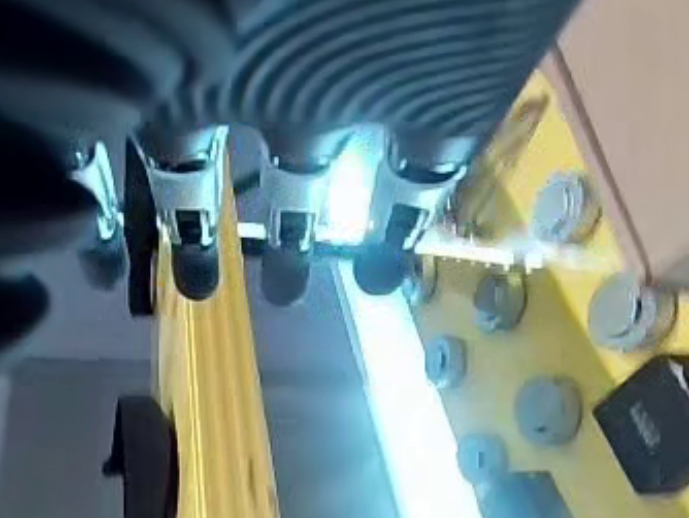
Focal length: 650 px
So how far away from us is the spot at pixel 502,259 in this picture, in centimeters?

about 93.6 cm

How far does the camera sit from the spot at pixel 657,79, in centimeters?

about 34.6 cm

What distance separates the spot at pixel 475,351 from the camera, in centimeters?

about 95.3 cm

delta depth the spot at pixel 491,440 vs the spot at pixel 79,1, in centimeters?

about 83.7 cm

